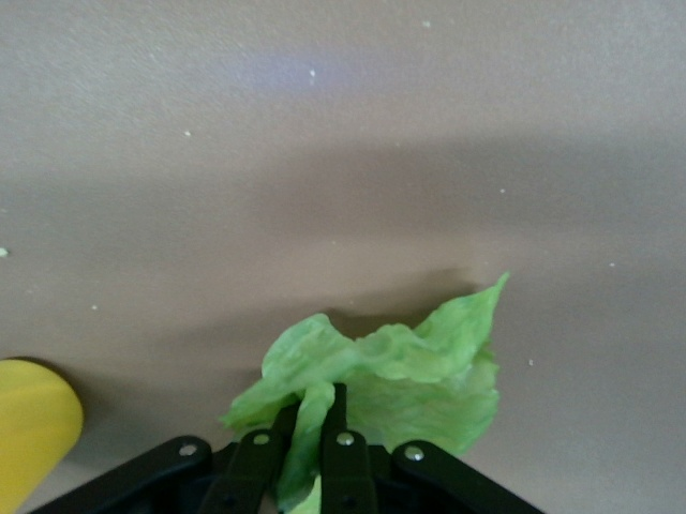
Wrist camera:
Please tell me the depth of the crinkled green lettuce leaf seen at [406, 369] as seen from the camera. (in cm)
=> 14.3 cm.
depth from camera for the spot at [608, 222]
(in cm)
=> 14.1 cm.
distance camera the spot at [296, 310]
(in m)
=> 0.152 m.
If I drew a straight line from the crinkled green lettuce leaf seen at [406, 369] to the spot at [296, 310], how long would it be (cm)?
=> 4.5 cm.
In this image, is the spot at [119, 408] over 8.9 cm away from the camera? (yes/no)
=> Yes.
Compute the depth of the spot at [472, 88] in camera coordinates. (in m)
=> 0.129 m.
